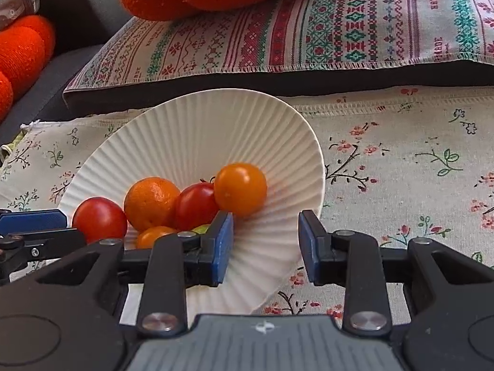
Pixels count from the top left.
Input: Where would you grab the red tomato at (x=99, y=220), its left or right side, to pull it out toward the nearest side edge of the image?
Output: Left.
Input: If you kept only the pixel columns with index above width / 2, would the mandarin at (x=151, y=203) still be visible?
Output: No.
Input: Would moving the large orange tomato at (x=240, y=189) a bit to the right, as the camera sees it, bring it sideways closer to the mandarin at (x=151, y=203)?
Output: No.
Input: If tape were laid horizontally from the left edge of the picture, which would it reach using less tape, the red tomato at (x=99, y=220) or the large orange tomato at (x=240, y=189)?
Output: The red tomato.
